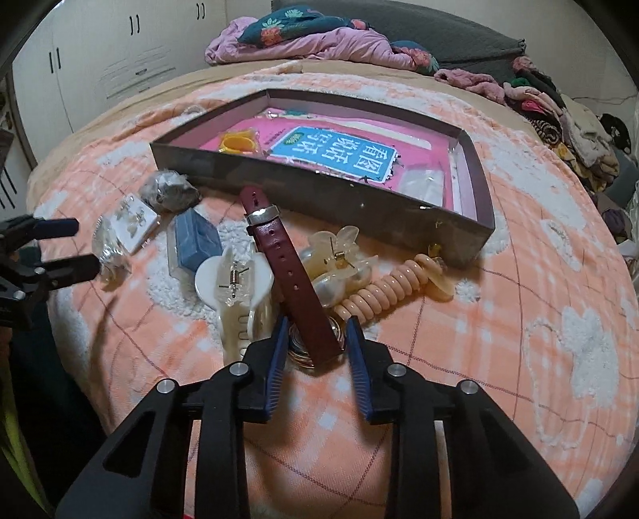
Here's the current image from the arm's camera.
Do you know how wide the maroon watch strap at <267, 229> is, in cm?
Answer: Something like 1.4 cm.
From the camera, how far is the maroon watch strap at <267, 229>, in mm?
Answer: Looks like 114 mm.
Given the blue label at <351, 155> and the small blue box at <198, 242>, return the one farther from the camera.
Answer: the blue label
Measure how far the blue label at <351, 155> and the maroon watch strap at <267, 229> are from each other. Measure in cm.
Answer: Around 15.8 cm, point to point.
